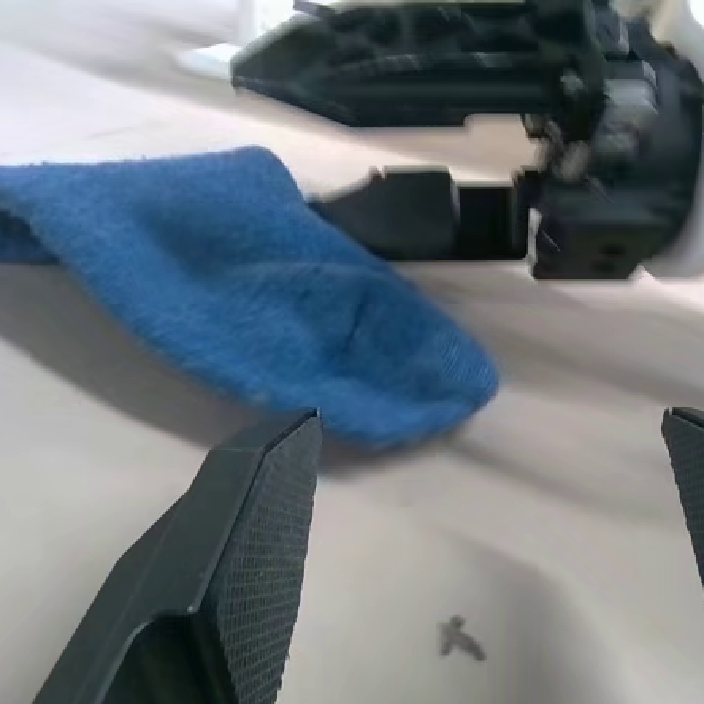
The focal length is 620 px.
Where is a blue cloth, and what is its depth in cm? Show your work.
Position in the image: (205, 249)
Opposite edges: (34, 166), (493, 393)
Size in pixels = √((493 − 34)² + (393 − 166)²) = 512 px
True size ≈ 12.2 cm
Depth = focal length × true size / size in pixels = 620 × 12.2 / 512 = 14.8 cm
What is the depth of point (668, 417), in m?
0.105
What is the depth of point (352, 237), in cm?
17.8
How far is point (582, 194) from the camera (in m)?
0.147
